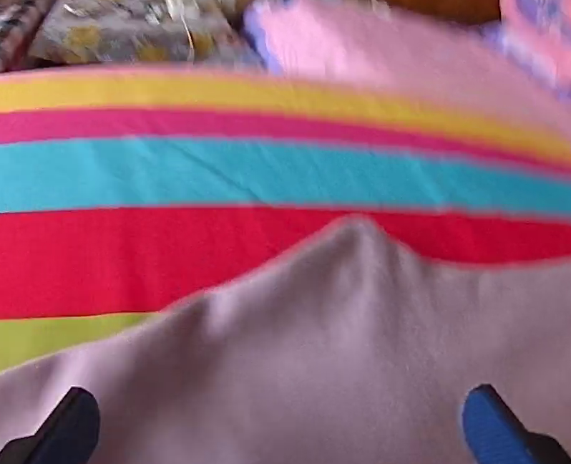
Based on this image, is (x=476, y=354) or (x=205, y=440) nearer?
(x=205, y=440)

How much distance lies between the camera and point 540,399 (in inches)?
6.93

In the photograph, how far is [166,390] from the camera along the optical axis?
145 millimetres

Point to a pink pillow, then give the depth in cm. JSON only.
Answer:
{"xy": [342, 34], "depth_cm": 85.3}

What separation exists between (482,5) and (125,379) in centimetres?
168.5

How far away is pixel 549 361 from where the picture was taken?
0.636 feet

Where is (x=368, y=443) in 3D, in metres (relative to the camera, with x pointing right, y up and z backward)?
(0.031, -0.078, -0.149)

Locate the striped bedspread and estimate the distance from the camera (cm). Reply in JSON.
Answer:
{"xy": [142, 177], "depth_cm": 23.2}

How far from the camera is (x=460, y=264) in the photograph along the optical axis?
9.55 inches

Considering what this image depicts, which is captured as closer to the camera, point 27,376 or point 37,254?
point 27,376

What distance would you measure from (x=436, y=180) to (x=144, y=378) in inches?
9.36

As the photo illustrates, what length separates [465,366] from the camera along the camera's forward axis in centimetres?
18.2

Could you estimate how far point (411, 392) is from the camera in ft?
0.545

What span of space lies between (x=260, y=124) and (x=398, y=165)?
10.0cm

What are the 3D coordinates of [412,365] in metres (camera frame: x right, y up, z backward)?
(0.054, -0.055, -0.175)

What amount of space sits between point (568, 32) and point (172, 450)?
1.508 m

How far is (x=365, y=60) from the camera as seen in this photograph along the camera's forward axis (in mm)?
775

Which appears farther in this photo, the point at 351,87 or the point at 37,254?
the point at 351,87

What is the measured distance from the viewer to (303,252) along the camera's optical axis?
0.190m
